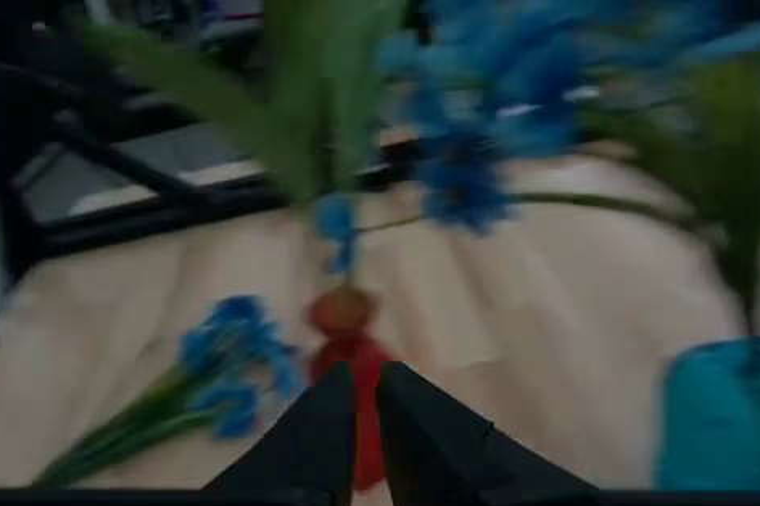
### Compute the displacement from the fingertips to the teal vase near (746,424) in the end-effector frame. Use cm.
right: 15.5; down: 6.3; forward: 7.5

